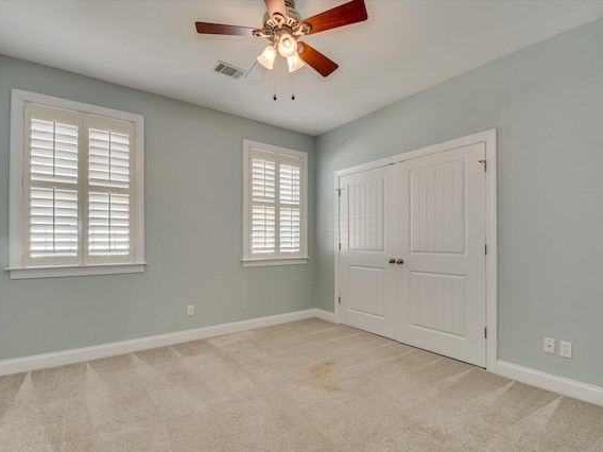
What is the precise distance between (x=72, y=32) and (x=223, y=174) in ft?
6.39

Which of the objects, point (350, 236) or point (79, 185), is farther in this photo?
point (350, 236)

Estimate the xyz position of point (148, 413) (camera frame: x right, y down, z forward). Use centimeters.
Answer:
(-104, 127, 219)

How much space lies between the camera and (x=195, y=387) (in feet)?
8.43

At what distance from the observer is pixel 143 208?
346 cm

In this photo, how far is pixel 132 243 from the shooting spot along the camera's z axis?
3406 millimetres

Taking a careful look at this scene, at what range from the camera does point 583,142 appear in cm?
243

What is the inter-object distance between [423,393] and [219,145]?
339 centimetres

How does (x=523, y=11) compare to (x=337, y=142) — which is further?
(x=337, y=142)

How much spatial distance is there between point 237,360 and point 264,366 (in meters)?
0.32

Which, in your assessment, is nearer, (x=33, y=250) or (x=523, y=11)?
(x=523, y=11)

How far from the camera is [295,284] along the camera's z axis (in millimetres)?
4714

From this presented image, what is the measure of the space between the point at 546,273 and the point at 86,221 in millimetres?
4116

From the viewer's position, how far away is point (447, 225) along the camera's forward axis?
3.26 m

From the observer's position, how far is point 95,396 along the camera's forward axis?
2.42 metres

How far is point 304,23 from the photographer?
2.00 m

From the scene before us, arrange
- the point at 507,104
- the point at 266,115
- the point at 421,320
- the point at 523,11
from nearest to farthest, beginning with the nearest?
the point at 523,11 → the point at 507,104 → the point at 421,320 → the point at 266,115

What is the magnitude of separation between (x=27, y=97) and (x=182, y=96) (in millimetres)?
1375

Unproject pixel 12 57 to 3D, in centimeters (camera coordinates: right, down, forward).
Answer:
(-257, -149, 285)

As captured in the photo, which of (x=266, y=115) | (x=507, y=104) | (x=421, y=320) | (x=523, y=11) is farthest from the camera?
(x=266, y=115)

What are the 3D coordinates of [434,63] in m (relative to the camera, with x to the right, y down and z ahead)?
(1.21, -1.49, 2.96)

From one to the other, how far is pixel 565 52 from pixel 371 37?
4.94ft

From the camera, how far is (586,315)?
2397mm
